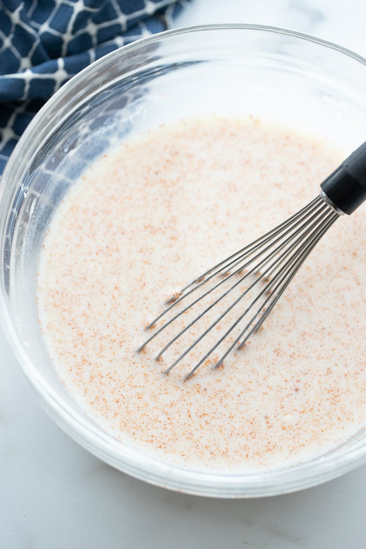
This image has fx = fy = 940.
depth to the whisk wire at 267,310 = 46.8 centimeters
